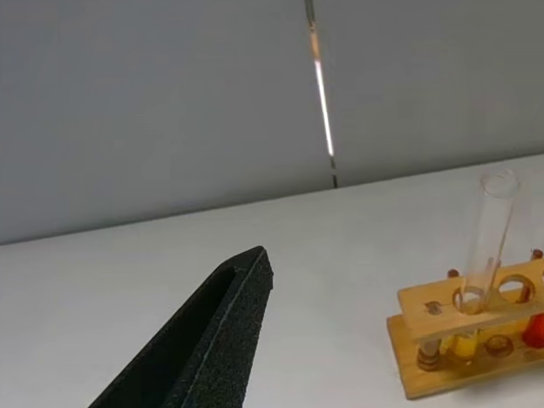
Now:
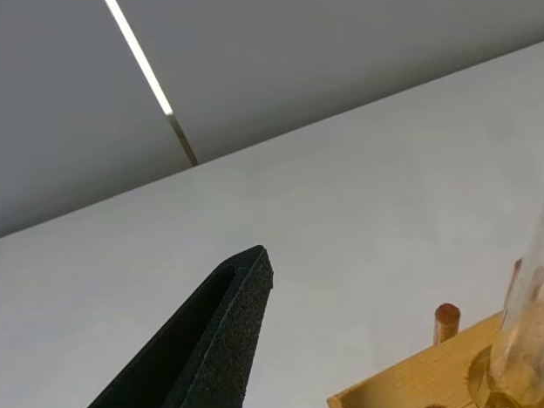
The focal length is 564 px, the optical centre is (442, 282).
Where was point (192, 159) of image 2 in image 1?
[334, 183]
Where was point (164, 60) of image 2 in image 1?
[338, 129]
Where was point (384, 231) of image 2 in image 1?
[437, 243]
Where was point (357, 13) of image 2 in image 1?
[448, 118]
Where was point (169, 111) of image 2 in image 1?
[331, 153]
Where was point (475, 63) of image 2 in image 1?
[517, 155]
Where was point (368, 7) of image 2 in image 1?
[454, 116]
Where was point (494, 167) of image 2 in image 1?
[511, 219]
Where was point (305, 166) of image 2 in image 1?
[400, 199]
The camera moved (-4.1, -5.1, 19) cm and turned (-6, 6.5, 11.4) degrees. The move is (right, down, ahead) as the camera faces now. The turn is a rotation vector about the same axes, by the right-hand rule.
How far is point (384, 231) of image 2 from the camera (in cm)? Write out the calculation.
Match in image 1: (437, 243)
Lens distortion: small
With the camera's turn undone = (437, 243) rotated by (6, -6.5, -11.4) degrees = (359, 191)
Disparity in y = 191 - 231 = -40 px
Pixels from centre = 191 - 282 = -91 px
Depth = (focal length × move down - pixels from centre × move ahead) / disparity = (564 × (-5.1) - (-91) × 19) / (-40) = (-2876.4 - (-1729)) / (-40) = -1147.4 / (-40) = 28.7 cm
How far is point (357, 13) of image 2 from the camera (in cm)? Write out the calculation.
Match in image 1: (448, 118)
Lens distortion: small
With the camera's turn undone = (448, 118) rotated by (6, -6.5, -11.4) degrees = (343, 59)
Disparity in y = 59 - 13 = 46 px
Pixels from centre = 59 - 282 = -223 px
Depth = (focal length × move down - pixels from centre × move ahead) / disparity = (564 × (-5.1) - (-223) × 19) / 46 = (-2876.4 - (-4237)) / 46 = 1360.6 / 46 = 29.6 cm
